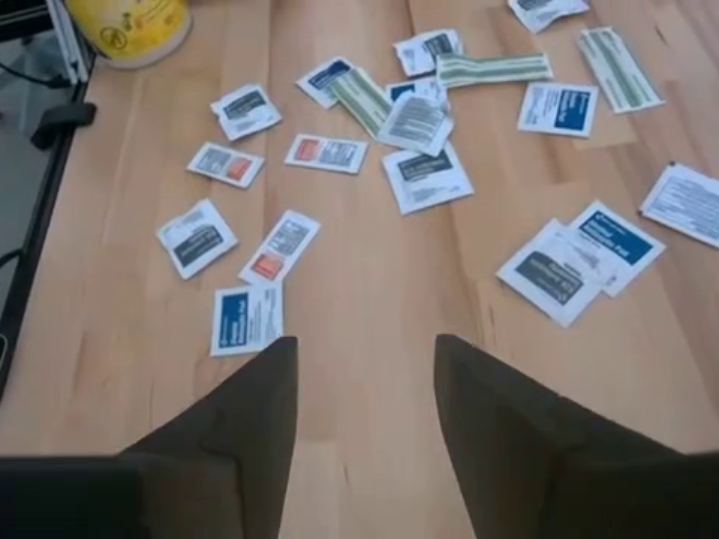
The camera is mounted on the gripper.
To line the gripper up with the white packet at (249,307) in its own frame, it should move 63 mm left and 85 mm down.
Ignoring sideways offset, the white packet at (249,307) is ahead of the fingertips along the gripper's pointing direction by 209 mm.
